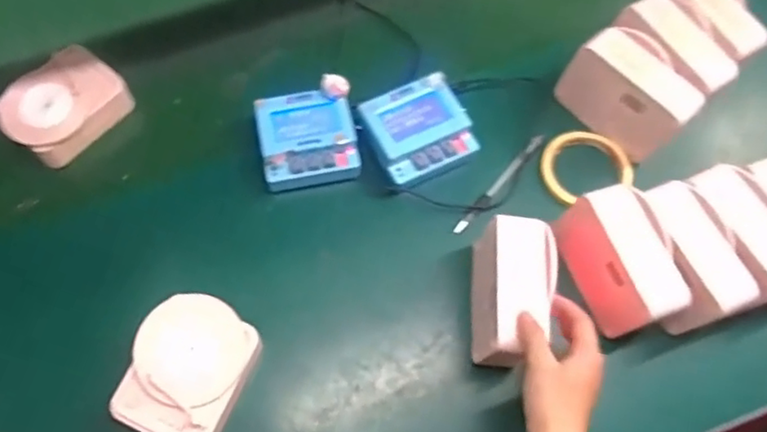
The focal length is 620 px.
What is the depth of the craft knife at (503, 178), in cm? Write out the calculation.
Edge pixels: (543, 135), (455, 233)
True size across the view ≈ 14.5 cm
Size in the image = √((543 - 455)² + (233 - 135)²) = 132 px
Distance = focal length · true size / size in the image = 620 · 14.5 / 132 = 68.1 cm
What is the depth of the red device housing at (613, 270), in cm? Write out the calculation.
Edge pixels: (583, 195), (652, 323)
True size across the view ≈ 13.8 cm
Size in the image = √((652 - 583)² + (323 - 195)²) = 145 px
Distance = focal length · true size / size in the image = 620 · 13.8 / 145 = 59.0 cm
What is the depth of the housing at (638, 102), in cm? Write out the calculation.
Edge pixels: (574, 55), (678, 133)
True size across the view ≈ 13.8 cm
Size in the image = √((678 - 574)² + (133 - 55)²) = 130 px
Distance = focal length · true size / size in the image = 620 · 13.8 / 130 = 65.8 cm
